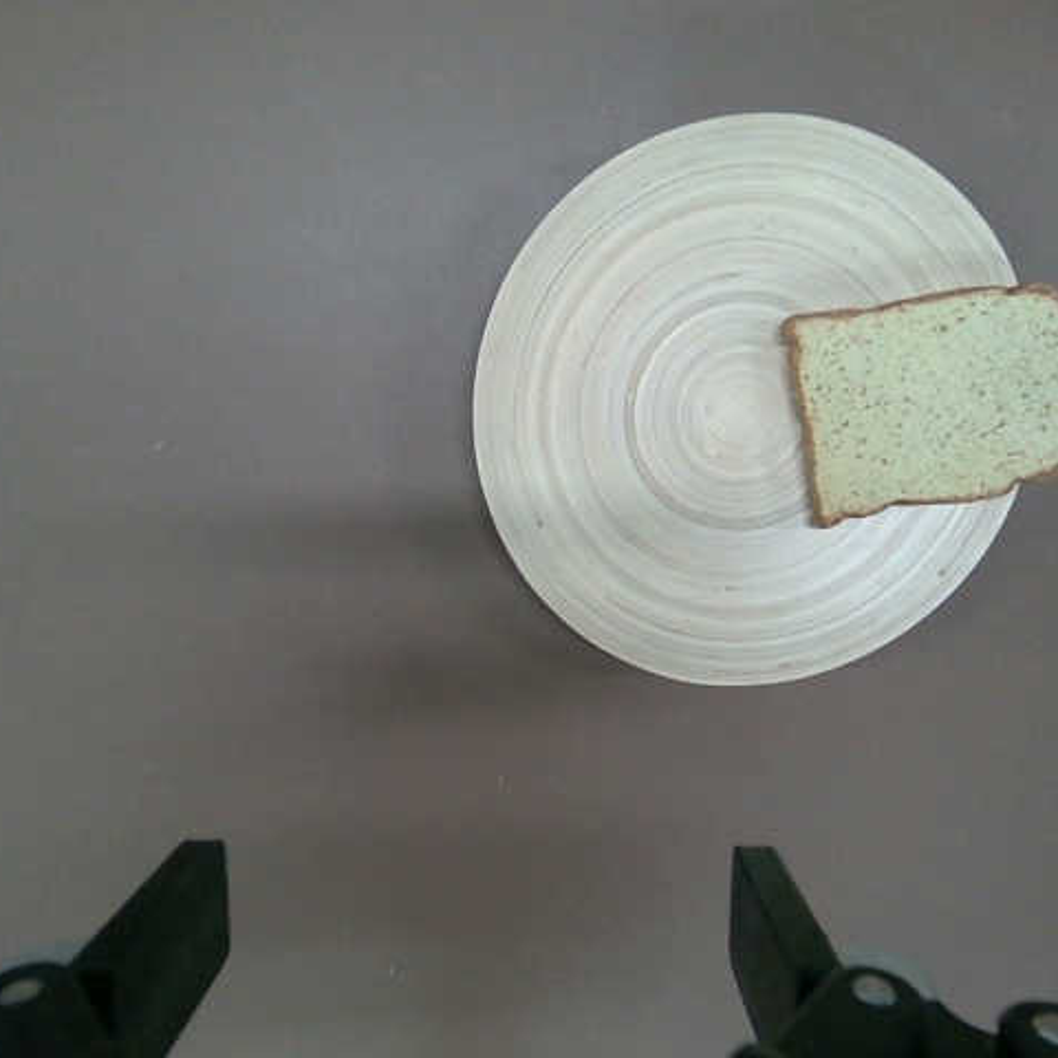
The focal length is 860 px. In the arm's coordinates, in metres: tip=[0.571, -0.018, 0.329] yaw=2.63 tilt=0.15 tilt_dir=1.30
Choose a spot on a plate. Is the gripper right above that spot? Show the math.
Plate: pixel (635, 428)
Going straight down, the gripper lands at: (497, 519)
Error right in the picture: about 0.077 m
Error up in the picture: about 0.046 m
Picture right, in the arm's axes = (cos(yaw), sin(yaw)) = (cos(2.63), sin(2.63)) = (-0.872, 0.490)
Picture up, in the arm's axes = (-sin(yaw), cos(yaw)) = (-0.490, -0.872)
Move = error right * picture right + error up * picture up = 0.077 * (-0.872, 0.490) + 0.046 * (-0.490, -0.872) = (-0.090, -0.002) m
Target = tip + move = (0.571, -0.018) + (-0.090, -0.002) = (0.481, -0.020) m
Length of the move = sqrt((-0.090)^2 + (-0.002)^2) = 0.090 m
Lined up (within 0.02 m)? 0.090 >= 0.02, so no
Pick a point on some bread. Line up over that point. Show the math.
Bread: pixel (940, 397)
Going straight down, the gripper lands at: (497, 519)
Error right in the picture: about 0.233 m
Error up in the picture: about 0.062 m
Picture right, in the arm's axes = (cos(yaw), sin(yaw)) = (cos(2.63), sin(2.63)) = (-0.872, 0.490)
Picture up, in the arm's axes = (-sin(yaw), cos(yaw)) = (-0.490, -0.872)
Move = error right * picture right + error up * picture up = 0.233 * (-0.872, 0.490) + 0.062 * (-0.490, -0.872) = (-0.234, 0.060) m
Target = tip + move = (0.571, -0.018) + (-0.234, 0.060) = (0.337, 0.042) m
Length of the move = sqrt((-0.234)^2 + 0.060^2) = 0.242 m
Lined up already (within 0.02 m)? 0.242 >= 0.02, so no
